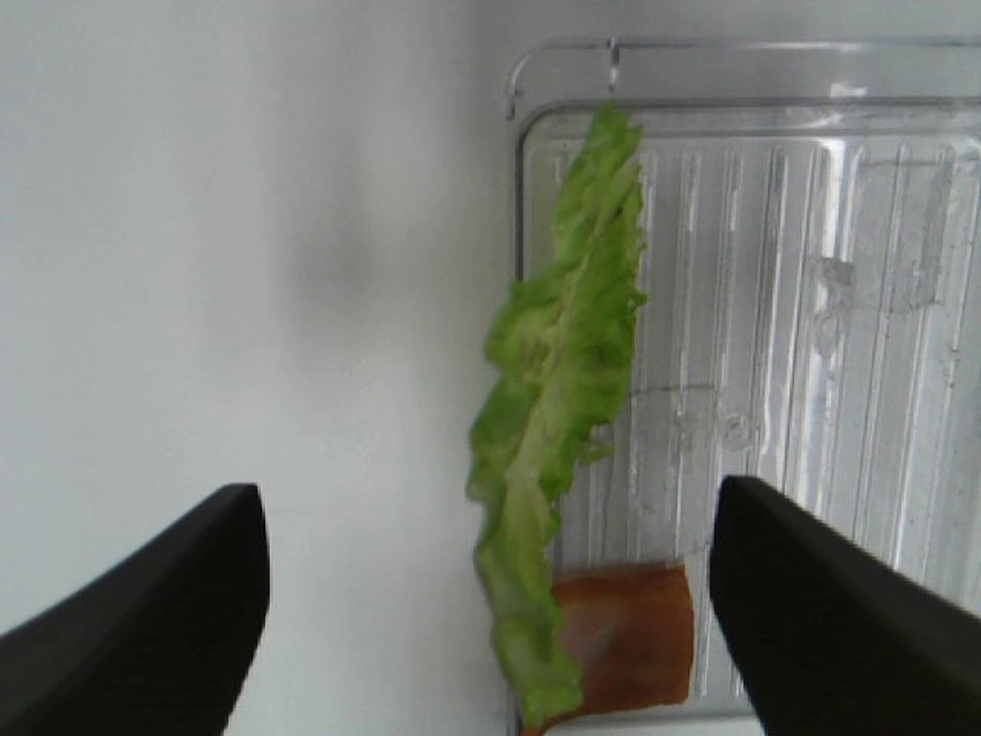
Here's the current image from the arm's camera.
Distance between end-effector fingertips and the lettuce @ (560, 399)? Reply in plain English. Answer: Measured at the fingertips, my distance to the lettuce @ (560, 399) is 7.5 centimetres.
